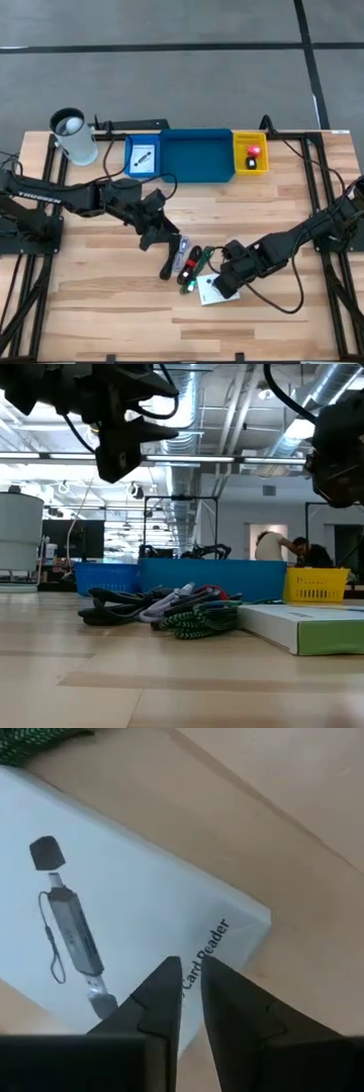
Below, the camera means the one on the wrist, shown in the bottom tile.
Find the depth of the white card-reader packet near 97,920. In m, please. The distance from the camera to the white card-reader packet near 97,920 is 0.124 m.
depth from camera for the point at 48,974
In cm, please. Relative to the camera, the point at 48,974 sits at a depth of 13.6 cm.
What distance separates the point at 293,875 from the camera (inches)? From the viewpoint of this photo, the point at 293,875 is 4.6 in away.
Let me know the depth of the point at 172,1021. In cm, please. The estimated depth of the point at 172,1021 from the camera is 6.5 cm.
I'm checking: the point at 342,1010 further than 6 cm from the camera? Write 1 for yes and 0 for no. 1
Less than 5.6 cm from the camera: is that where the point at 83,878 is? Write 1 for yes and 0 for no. 0
